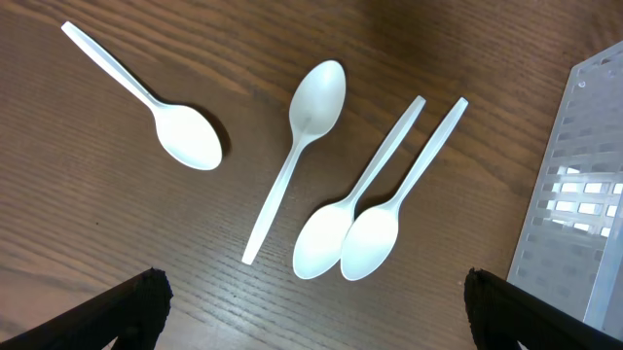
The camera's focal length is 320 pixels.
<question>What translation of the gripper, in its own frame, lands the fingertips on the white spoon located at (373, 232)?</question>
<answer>1.8 inches right; 2.8 inches down; 4.9 inches forward</answer>
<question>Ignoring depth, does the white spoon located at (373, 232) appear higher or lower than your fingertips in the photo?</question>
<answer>Higher</answer>
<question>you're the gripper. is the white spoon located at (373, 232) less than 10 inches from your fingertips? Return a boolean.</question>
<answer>True</answer>
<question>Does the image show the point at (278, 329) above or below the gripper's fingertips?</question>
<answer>Below</answer>
